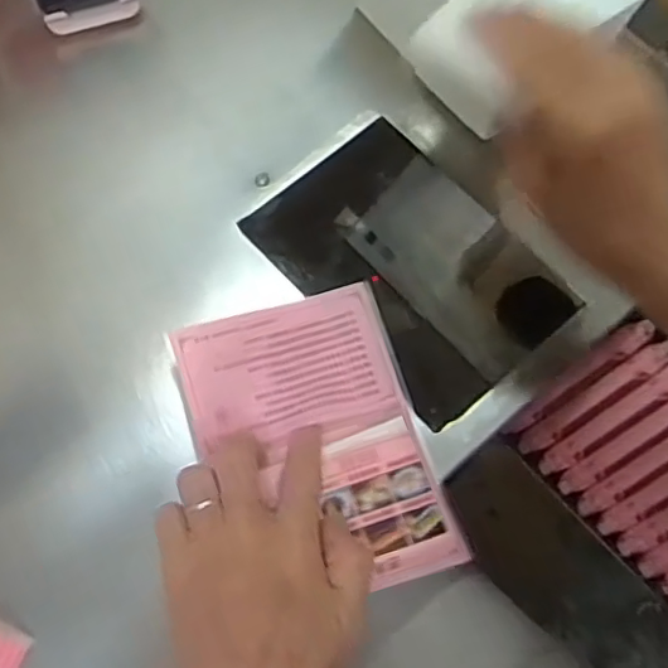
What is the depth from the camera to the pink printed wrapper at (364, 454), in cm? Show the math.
Edges: (268, 307), (375, 589)
Actual size parallel to the image plane ≈ 16.2 cm
Apparent size = √((375 − 268)² + (589 − 307)²) = 302 px
Focal length ≈ 710 px
Distance = focal length × actual size ÷ apparent size = 710 × 16.2 ÷ 302 = 38.1 cm
